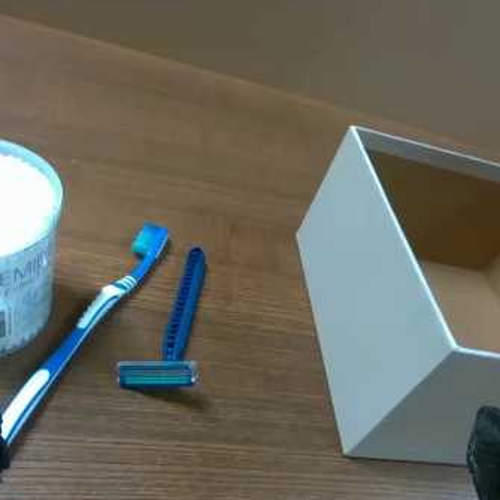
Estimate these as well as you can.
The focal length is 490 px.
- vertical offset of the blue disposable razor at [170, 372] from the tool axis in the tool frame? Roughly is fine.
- The TCP, moving up or down in the gripper's frame to center on the blue disposable razor at [170, 372], needs to go 9 centimeters down.
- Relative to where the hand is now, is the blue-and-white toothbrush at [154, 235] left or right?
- left
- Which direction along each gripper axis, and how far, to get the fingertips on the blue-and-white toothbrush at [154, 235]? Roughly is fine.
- It's 6 centimeters left, 6 centimeters down and 24 centimeters forward.
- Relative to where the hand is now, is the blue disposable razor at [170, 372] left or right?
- left
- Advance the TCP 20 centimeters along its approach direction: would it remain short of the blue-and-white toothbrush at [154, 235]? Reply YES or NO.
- YES
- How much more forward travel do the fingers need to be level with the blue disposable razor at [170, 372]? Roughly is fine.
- 13 centimeters from the fingertips.
